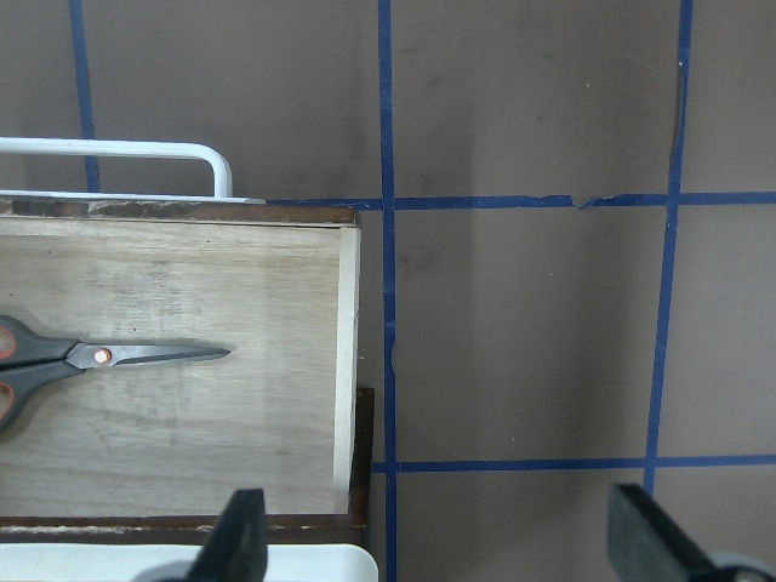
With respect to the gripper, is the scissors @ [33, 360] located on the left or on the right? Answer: Left
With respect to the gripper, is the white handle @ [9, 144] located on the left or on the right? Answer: Left
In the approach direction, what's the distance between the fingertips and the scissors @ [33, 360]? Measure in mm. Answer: About 187 mm
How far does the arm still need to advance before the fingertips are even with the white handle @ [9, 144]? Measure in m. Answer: About 0.163 m
